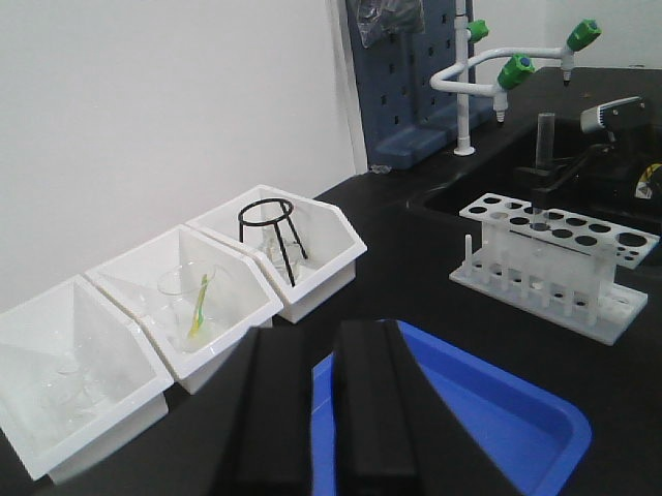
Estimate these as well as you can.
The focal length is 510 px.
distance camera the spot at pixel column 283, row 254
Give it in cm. 71.1 centimeters.
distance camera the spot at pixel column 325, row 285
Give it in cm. 71.7 centimeters.
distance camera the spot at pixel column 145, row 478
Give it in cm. 6.3 centimeters.
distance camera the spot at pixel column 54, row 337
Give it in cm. 67.3 centimeters.
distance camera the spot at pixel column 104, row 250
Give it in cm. 77.3 centimeters.
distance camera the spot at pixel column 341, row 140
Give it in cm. 106.3 centimeters.
